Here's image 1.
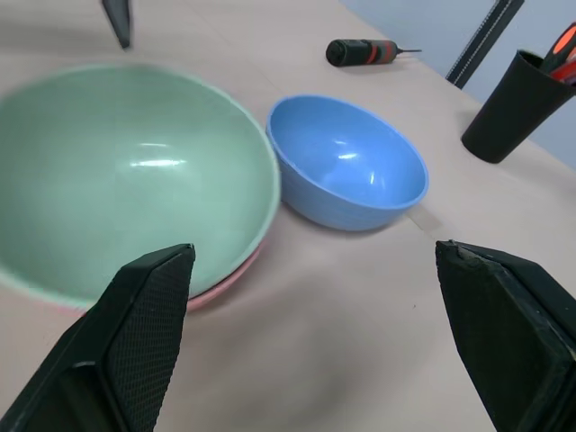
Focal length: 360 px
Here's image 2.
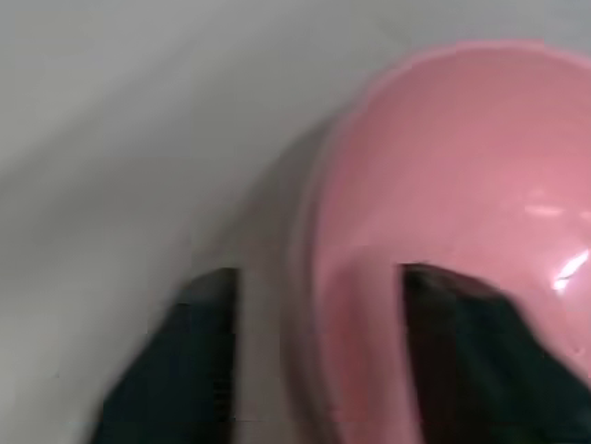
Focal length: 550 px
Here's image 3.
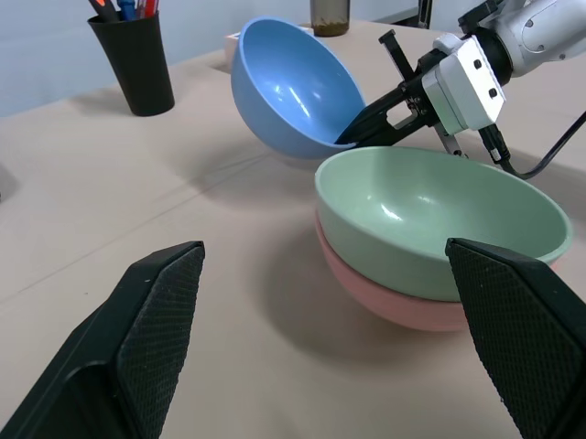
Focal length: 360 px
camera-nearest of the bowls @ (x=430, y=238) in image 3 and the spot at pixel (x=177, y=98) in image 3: bowls @ (x=430, y=238) in image 3
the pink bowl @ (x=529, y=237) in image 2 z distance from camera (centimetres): 15.2
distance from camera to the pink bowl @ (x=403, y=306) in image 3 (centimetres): 17.7
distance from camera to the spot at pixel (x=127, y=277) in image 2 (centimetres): 13.5
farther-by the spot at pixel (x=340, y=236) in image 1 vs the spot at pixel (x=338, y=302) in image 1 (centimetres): 4.1
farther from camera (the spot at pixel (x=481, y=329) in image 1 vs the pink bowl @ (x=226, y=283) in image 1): pink bowl @ (x=226, y=283) in image 1
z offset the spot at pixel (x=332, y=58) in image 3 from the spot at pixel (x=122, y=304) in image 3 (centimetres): 28.4
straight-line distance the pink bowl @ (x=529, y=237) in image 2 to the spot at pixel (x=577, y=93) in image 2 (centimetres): 4.0
